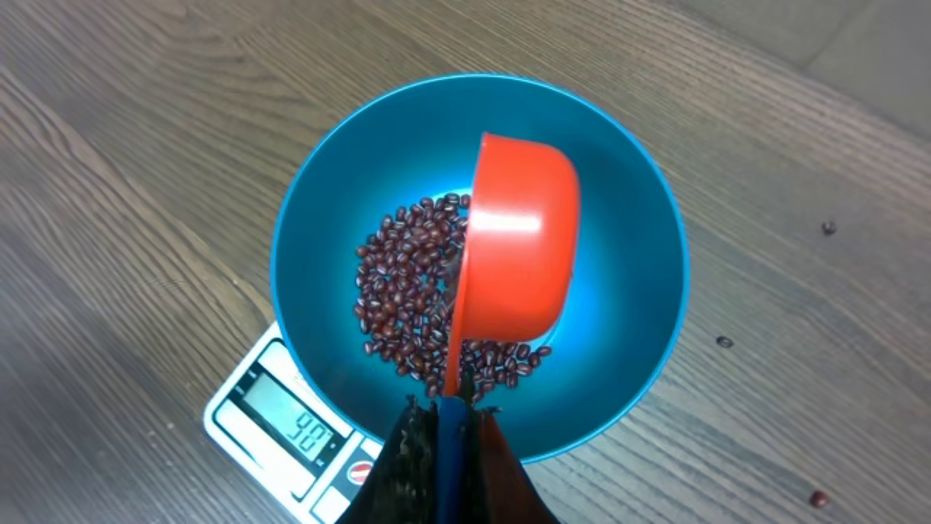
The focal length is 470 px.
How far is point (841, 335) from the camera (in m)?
0.282
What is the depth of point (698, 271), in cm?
29.6
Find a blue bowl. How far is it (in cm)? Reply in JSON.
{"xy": [396, 155], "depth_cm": 24.4}
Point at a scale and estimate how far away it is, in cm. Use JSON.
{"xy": [296, 446], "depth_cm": 24.7}
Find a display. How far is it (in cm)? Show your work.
Pixel: (280, 408)
Opposite edges: (253, 385), (322, 447)
Size in pixels = √((322 − 253)² + (447 − 385)²) = 93 px
Physical size ≈ 5.1 cm
Distance = focal length × physical size / size in pixels = 470 × 5.1 / 93 = 25.8 cm
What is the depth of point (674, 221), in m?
0.191
